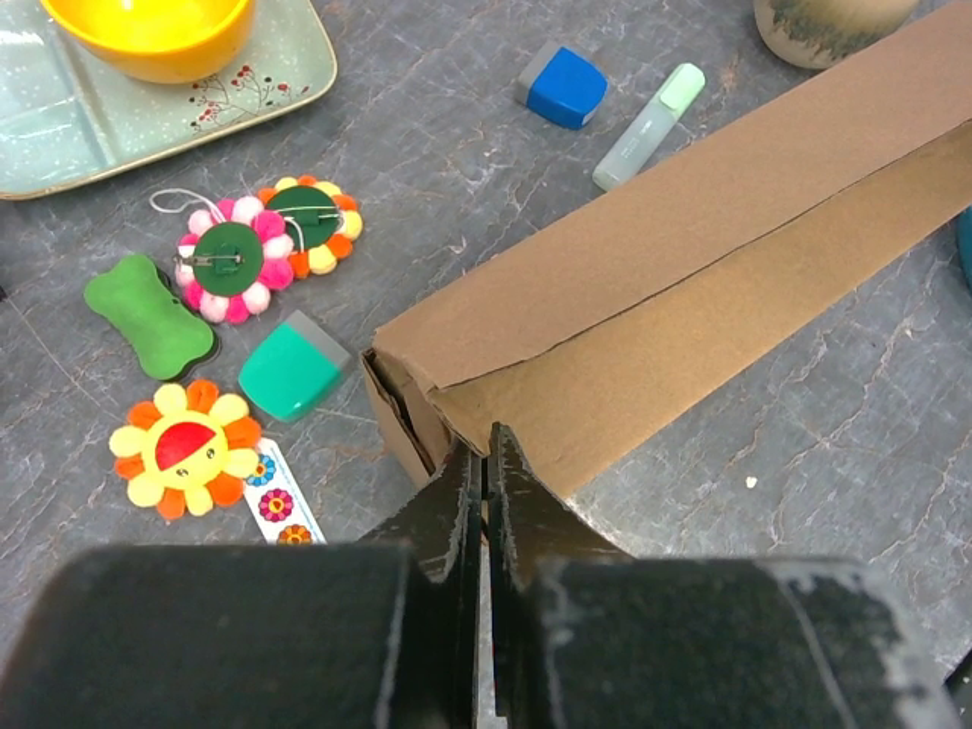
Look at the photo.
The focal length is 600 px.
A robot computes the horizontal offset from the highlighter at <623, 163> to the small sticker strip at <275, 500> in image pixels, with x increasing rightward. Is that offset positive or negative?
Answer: negative
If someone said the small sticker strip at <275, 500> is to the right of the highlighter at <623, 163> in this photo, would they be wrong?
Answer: yes
